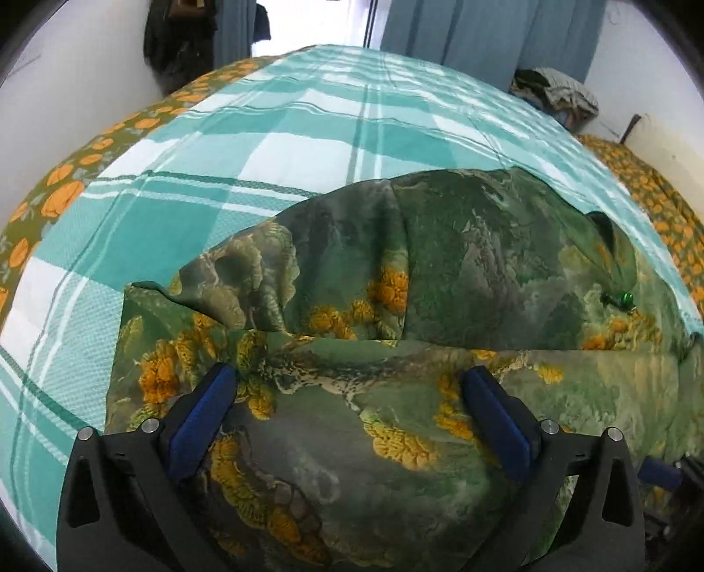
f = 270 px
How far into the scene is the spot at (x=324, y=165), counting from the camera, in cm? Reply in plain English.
The depth of the spot at (x=324, y=165) is 18.3 centimeters.

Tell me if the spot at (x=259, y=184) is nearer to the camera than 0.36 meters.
yes

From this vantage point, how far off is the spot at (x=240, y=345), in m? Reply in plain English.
Relative to the camera, the spot at (x=240, y=345) sits at a depth of 0.097 meters.

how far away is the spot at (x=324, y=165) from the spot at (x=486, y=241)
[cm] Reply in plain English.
The distance of the spot at (x=486, y=241) from the spot at (x=324, y=165) is about 12.7 centimeters.

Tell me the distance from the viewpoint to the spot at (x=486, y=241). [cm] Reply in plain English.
Seen from the camera, the spot at (x=486, y=241) lies at a depth of 12.1 centimeters.

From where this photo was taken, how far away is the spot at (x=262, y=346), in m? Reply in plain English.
The z-distance from the camera to the spot at (x=262, y=346) is 0.097 meters.

